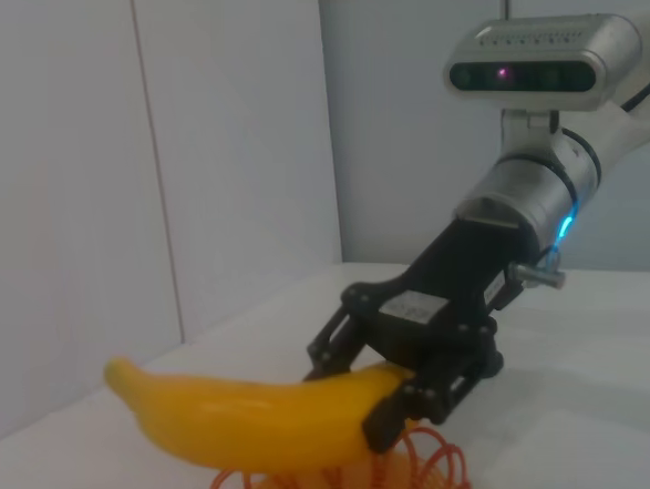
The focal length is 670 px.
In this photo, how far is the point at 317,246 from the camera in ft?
3.036

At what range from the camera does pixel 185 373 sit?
616mm

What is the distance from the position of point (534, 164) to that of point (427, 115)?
0.510 meters

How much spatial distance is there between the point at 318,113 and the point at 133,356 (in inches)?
17.13

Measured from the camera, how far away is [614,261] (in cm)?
86.2

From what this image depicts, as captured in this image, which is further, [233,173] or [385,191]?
[385,191]

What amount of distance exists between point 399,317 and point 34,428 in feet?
1.112

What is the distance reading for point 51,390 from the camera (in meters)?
0.551

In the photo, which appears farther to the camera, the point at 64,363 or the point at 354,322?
the point at 64,363

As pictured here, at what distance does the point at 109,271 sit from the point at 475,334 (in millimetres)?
376

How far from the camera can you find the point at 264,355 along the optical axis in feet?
2.112

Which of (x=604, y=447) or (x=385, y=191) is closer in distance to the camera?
(x=604, y=447)

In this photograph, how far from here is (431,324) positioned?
33.8 centimetres

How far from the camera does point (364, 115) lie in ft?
3.094

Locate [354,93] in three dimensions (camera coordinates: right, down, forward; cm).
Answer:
(4.1, -20.9, 94.1)

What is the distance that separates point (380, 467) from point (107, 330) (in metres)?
0.331

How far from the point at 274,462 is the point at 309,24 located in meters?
0.712

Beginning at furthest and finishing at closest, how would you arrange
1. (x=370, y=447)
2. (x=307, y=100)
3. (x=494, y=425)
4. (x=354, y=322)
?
1. (x=307, y=100)
2. (x=494, y=425)
3. (x=354, y=322)
4. (x=370, y=447)

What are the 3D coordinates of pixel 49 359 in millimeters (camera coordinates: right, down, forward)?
(-222, 93, 547)

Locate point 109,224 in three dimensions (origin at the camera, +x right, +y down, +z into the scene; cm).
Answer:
(-19.0, -1.7, 59.5)

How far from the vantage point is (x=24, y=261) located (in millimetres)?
523

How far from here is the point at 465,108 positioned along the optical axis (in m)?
0.886

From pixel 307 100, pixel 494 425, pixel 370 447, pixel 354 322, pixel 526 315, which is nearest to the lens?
pixel 370 447
